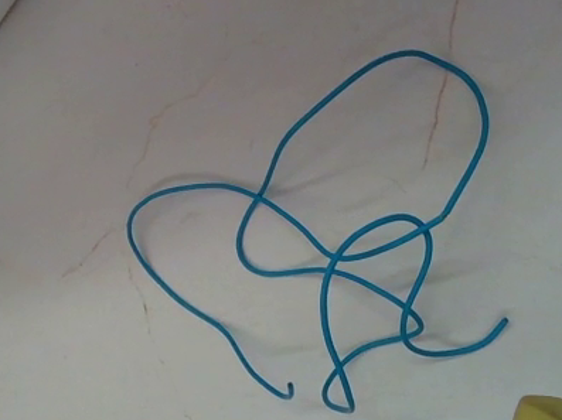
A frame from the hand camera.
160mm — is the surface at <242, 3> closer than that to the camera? no
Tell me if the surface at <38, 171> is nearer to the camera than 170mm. no
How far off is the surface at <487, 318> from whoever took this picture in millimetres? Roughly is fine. 181mm
